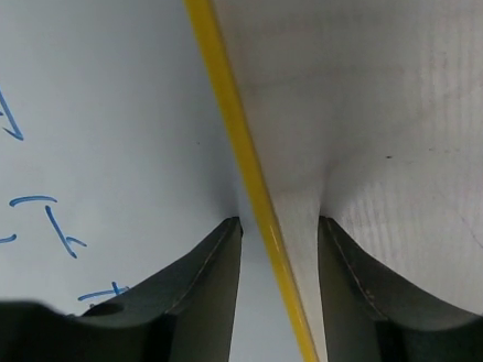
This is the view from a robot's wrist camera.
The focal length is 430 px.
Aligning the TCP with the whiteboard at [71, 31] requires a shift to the left.
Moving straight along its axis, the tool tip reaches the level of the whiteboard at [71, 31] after 0.031 meters.
